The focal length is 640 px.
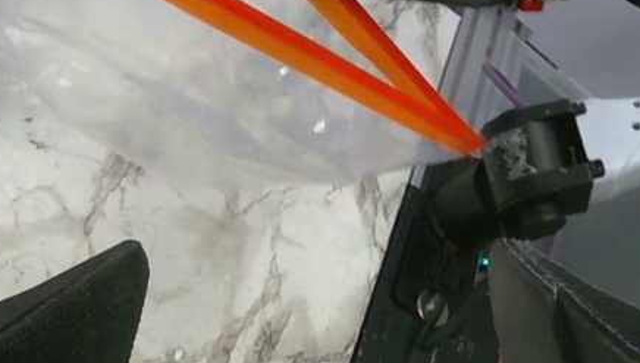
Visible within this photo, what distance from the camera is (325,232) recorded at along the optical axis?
0.477 m

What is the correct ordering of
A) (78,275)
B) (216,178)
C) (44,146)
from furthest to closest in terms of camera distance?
(216,178) → (44,146) → (78,275)

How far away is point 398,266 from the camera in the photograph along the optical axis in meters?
0.498

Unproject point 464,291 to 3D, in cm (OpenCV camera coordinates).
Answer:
(11.8, 9.0, 51.7)

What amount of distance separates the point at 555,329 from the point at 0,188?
345 millimetres

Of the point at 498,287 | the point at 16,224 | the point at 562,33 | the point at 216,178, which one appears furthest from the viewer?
the point at 562,33

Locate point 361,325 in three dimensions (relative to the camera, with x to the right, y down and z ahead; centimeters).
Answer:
(3.1, 10.5, 46.4)

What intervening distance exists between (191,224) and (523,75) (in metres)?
0.444

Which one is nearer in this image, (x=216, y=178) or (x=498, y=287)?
(x=498, y=287)

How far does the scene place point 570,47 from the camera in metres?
0.733

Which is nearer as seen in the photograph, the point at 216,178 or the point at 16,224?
the point at 16,224

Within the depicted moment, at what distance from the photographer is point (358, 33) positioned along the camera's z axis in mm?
224

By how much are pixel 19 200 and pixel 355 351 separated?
241 millimetres

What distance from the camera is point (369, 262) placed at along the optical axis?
488mm

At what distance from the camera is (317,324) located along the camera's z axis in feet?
1.454

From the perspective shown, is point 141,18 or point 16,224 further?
point 141,18

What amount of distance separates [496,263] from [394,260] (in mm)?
358

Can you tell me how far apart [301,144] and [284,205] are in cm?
5.5

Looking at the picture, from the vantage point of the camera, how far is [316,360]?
0.431 metres

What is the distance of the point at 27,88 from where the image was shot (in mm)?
400

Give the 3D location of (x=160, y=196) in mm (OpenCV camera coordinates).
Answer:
(-103, 9, 419)

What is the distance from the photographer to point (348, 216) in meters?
0.496
